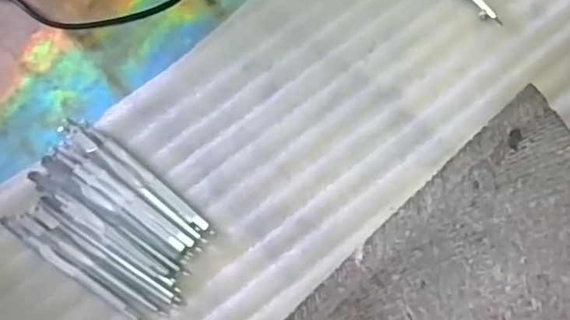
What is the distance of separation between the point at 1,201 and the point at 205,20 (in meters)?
0.162

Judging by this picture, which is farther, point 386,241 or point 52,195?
point 52,195

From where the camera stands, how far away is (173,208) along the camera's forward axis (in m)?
0.363

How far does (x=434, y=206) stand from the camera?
0.280 metres

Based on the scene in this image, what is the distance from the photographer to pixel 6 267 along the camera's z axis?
1.257ft

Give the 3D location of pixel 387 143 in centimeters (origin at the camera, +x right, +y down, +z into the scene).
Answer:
(6.4, -1.0, 34.6)

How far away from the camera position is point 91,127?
385 millimetres

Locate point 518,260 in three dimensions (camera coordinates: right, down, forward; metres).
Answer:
(0.115, 0.050, 0.268)

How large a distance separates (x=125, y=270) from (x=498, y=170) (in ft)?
0.732

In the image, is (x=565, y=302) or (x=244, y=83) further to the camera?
(x=244, y=83)

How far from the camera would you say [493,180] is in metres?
0.276

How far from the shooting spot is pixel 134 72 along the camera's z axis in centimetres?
39.2

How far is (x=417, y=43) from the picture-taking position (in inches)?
14.00

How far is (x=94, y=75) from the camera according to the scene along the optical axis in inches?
15.57

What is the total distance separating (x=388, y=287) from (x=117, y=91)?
0.220 meters

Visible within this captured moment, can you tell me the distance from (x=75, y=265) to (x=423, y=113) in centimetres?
22.4

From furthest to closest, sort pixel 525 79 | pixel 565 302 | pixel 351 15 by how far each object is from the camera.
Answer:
pixel 351 15 > pixel 525 79 > pixel 565 302

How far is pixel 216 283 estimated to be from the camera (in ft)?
1.168

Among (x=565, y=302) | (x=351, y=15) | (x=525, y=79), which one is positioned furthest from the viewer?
(x=351, y=15)

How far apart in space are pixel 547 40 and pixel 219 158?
222 mm

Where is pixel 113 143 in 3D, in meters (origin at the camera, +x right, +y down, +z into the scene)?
(-0.101, -0.012, 0.379)

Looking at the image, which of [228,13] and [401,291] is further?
[228,13]

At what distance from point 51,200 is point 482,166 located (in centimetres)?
25.6
